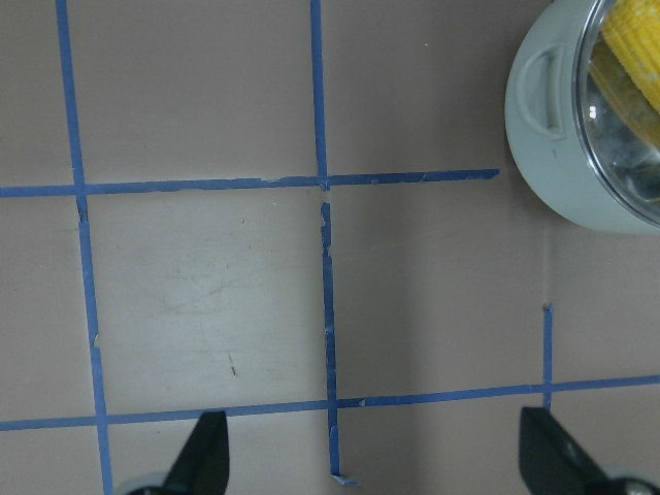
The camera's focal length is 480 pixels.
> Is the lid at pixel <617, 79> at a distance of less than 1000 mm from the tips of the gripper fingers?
yes
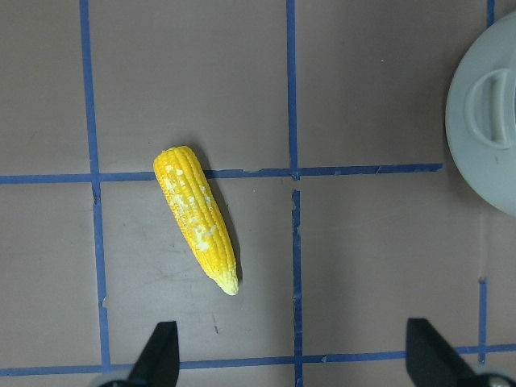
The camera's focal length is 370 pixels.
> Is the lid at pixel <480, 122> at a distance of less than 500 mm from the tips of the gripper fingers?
yes
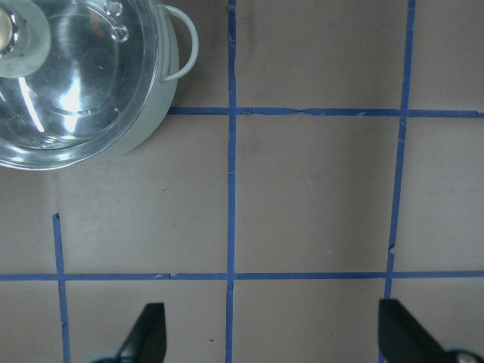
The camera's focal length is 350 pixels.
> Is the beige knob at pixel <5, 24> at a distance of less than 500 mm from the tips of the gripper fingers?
yes
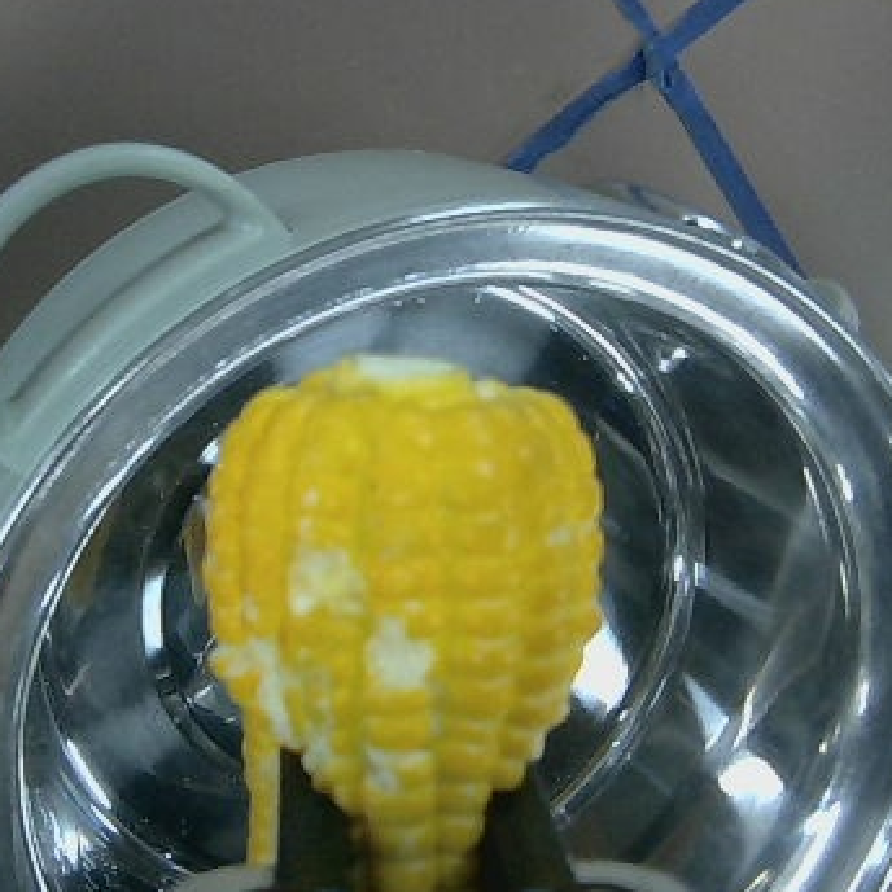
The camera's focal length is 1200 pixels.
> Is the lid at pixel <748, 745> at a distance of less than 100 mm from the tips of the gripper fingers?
no
